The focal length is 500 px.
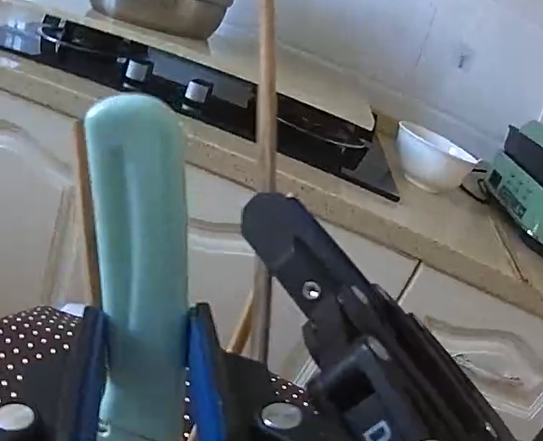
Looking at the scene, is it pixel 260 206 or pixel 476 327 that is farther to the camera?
pixel 476 327

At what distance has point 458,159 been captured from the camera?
76.6 cm

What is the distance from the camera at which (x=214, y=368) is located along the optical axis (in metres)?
0.10

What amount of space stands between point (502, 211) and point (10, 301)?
936mm

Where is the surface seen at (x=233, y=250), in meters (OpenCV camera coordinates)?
(-0.051, 0.040, 0.680)

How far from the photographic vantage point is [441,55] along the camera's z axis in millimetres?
1076

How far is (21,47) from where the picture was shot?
2.343 ft

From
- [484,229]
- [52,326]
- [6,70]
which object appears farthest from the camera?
[484,229]

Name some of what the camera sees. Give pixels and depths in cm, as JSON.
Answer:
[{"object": "teal-handled utensil", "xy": [139, 271], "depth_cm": 12.2}]

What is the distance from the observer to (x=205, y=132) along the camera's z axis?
65.7 cm

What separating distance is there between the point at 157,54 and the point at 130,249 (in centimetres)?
69.9

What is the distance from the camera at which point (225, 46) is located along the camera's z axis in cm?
90.8

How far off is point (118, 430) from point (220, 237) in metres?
0.56

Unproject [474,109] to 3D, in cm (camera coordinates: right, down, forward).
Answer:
(49.8, -25.0, 111.1)

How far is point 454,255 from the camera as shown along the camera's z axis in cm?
63.1

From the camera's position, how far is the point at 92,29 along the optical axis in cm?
79.4

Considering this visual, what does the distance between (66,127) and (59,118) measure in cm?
1.7

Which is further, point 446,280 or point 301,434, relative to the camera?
point 446,280
